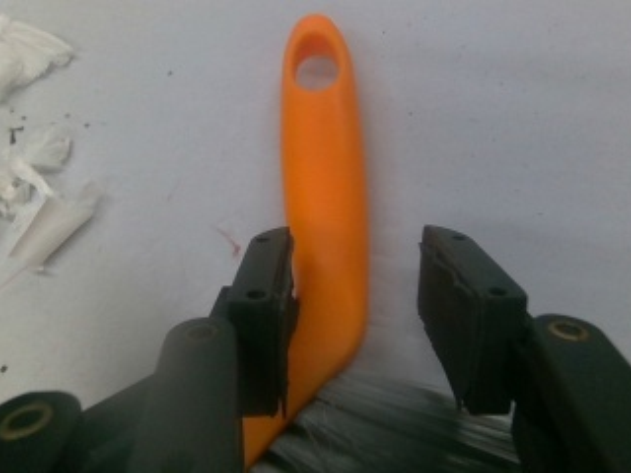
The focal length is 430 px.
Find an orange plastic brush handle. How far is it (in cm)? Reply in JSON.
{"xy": [324, 166], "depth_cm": 10.3}
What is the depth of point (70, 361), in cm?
12.5
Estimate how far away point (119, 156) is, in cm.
15.1
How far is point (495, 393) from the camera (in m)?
0.072
